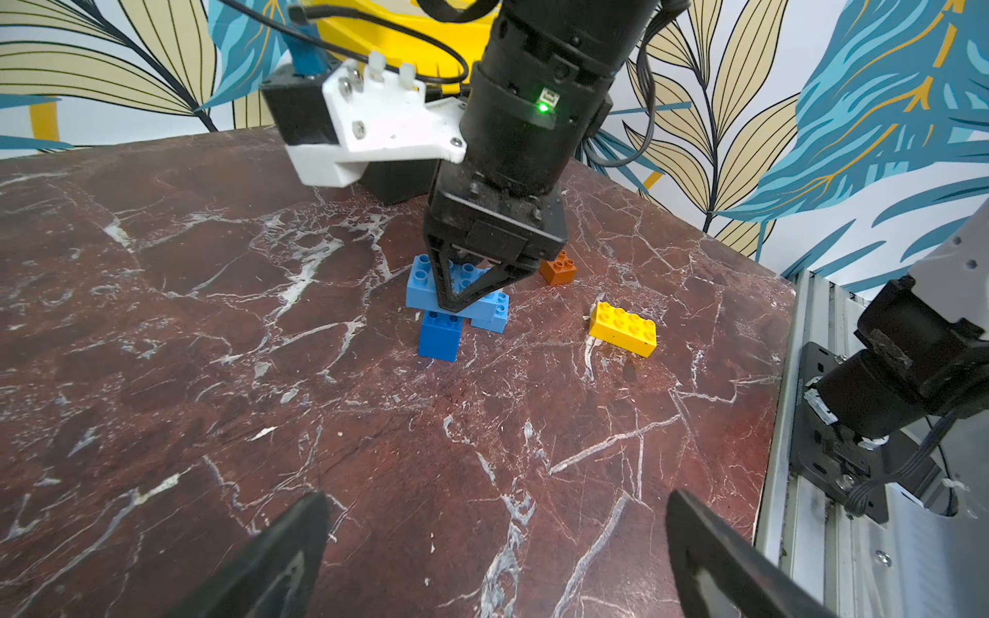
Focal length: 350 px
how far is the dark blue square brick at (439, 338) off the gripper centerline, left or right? Maybe 45 millimetres left.
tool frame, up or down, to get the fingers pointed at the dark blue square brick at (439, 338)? Go down.
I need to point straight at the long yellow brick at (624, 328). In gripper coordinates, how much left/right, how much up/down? It's 132 millimetres right and 89 millimetres down in the gripper's frame.
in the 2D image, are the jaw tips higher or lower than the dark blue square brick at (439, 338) In the 2D image, the jaw tips appear lower than the dark blue square brick at (439, 338).
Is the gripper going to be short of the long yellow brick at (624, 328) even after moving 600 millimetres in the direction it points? No
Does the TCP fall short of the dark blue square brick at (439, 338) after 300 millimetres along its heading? No
